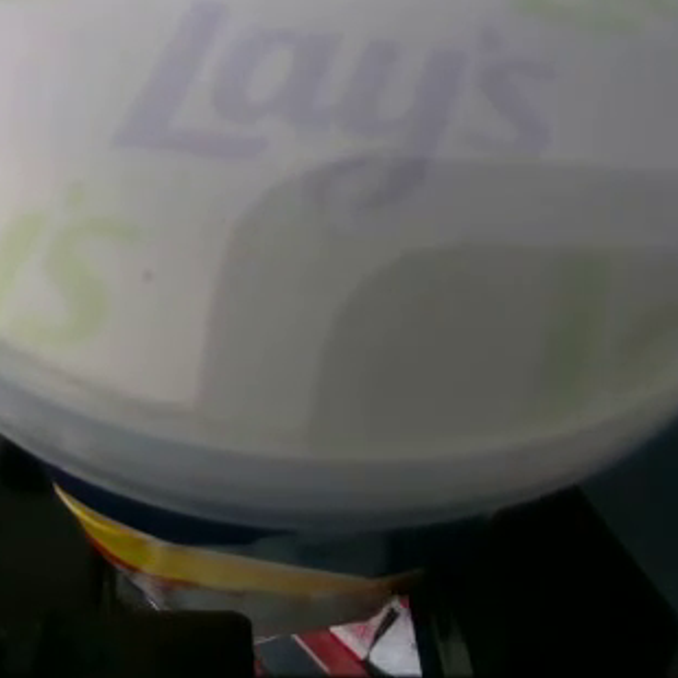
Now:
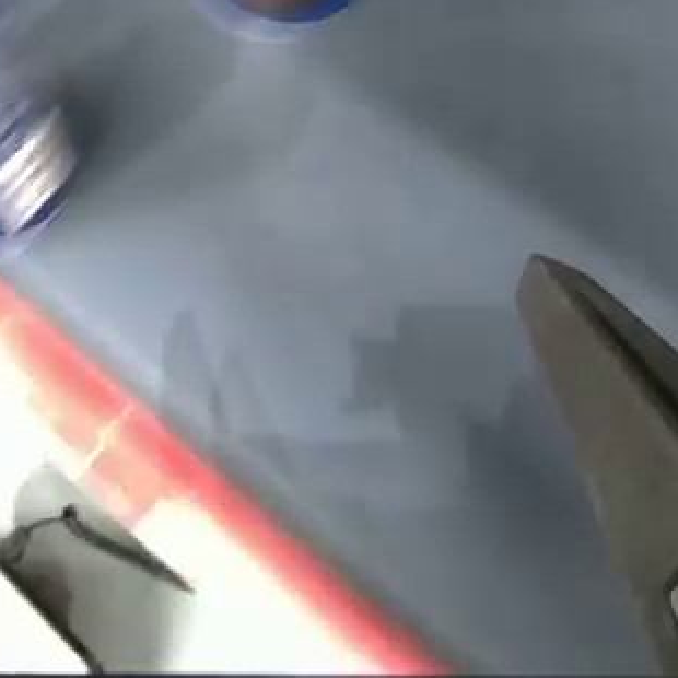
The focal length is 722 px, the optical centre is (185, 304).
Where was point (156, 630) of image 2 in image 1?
out of view
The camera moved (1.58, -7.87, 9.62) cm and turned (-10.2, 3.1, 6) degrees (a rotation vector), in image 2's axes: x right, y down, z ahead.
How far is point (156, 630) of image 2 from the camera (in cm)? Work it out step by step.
Same point in image 1: out of view, so can't triangulate
Estimated depth ~ 107.4 cm
